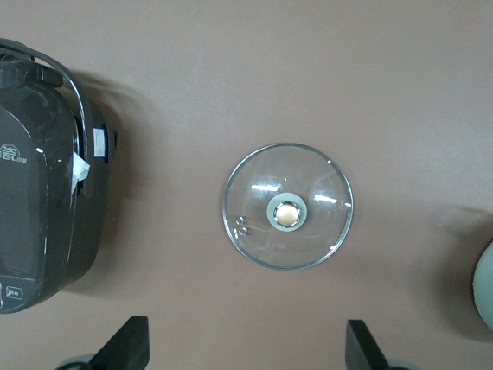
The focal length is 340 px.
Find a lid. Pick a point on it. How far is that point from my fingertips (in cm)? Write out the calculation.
Where the fingertips would meet: pixel (248, 337), depth ≈ 16.4 cm
Lid: pixel (288, 196), depth ≈ 59.5 cm
Ahead = object depth − fingertip depth = 59.5 − 16.4 = 43.1 cm
Right of the fingertips ≈ 4.5 cm
Down from the fingertips ≈ -8.8 cm
Total distance = √(ahead² + right² + down²) = √(43.1² + 4.5² + (-8.8)²) = 44.2 cm
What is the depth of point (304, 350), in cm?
67.7
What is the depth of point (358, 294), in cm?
65.4
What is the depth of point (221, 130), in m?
0.61
